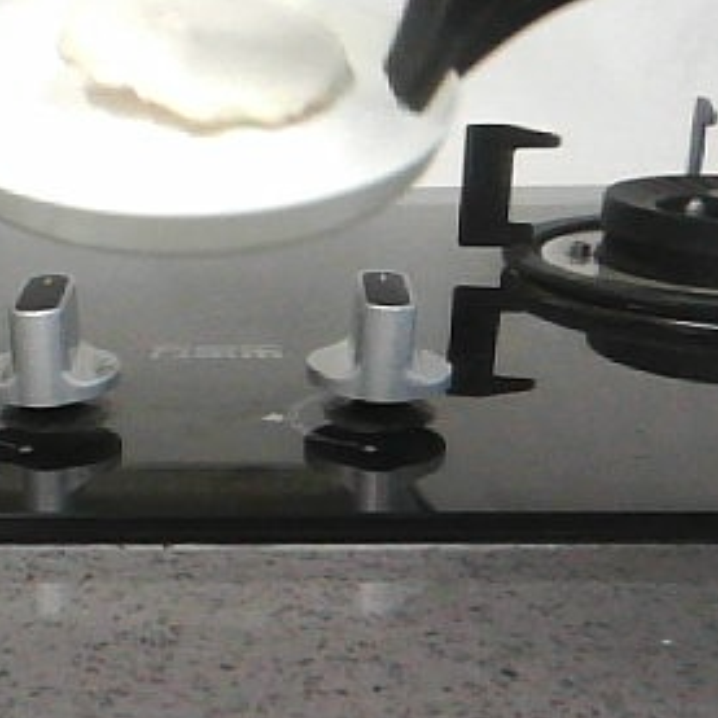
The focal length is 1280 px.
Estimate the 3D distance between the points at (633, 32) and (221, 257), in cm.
27.4
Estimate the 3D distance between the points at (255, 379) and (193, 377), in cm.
4.1
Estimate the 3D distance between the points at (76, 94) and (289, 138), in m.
0.08
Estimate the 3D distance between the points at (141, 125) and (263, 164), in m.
0.05
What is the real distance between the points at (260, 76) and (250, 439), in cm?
42.3
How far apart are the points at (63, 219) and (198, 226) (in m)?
0.04
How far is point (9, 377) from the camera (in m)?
0.35
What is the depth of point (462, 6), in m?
0.41
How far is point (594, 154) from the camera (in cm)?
77.4
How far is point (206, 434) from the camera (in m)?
0.85
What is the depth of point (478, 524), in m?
0.31
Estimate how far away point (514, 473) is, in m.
0.47
